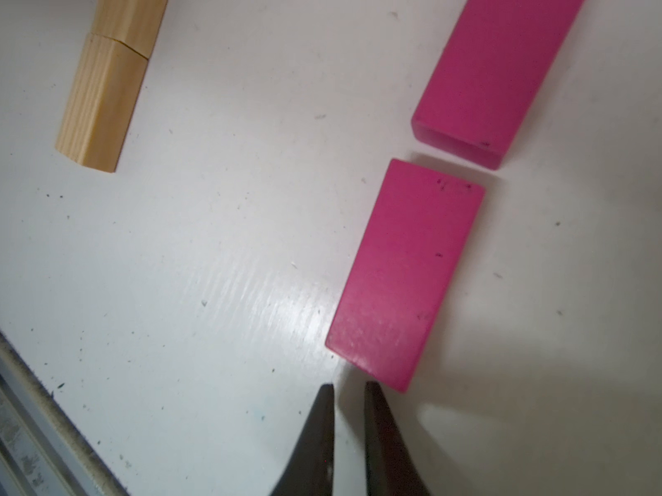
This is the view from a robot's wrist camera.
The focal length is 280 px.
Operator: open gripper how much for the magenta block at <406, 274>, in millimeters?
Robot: about 29 mm
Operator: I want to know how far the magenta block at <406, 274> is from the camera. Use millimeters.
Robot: about 84 mm
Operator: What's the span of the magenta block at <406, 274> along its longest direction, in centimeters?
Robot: about 6.2 cm
